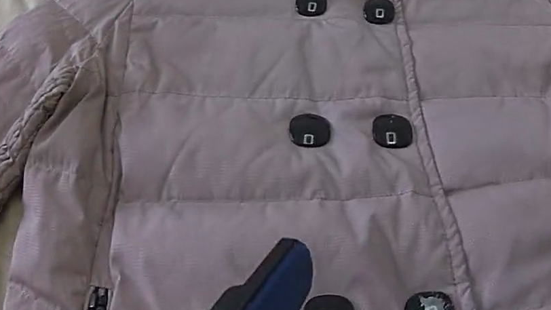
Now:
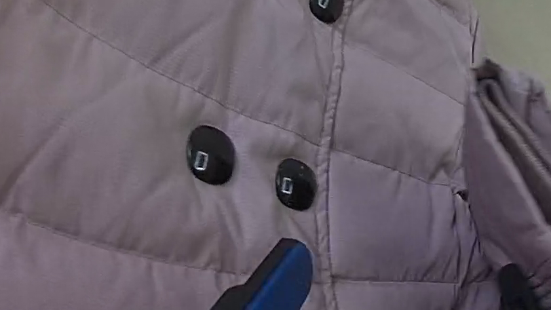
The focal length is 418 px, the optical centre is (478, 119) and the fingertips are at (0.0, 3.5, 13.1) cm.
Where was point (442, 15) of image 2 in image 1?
out of view
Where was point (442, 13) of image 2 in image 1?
out of view
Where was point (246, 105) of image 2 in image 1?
[331, 93]
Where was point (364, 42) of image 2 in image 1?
[428, 22]
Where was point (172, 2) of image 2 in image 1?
[251, 59]
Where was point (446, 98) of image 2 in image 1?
[530, 27]
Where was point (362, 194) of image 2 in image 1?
[463, 120]
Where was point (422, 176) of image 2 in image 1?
[531, 93]
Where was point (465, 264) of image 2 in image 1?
out of view
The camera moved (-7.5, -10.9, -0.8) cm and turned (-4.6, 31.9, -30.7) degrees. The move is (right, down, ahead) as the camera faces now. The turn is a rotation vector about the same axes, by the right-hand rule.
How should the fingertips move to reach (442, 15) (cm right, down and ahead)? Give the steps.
In image 1: out of view, so can't triangulate
Depth by eye: about 34.8 cm
Right of the camera: about -3.1 cm
Down from the camera: about -8.9 cm
From the fingertips = (right, down, depth) - fingertips = (-3.1, -8.9, 34.8) - (0.0, 3.5, 13.1) = (-3.1, -12.4, 21.7) cm
Between the fingers? no
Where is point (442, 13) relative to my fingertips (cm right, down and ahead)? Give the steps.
In image 1: out of view, so can't triangulate
Depth by eye: about 34.9 cm
Right of the camera: about -3.1 cm
Down from the camera: about -9.0 cm
From the fingertips = (right, down, depth) - fingertips = (-3.1, -9.0, 34.9) - (0.0, 3.5, 13.1) = (-3.1, -12.5, 21.8) cm
Between the fingers? no
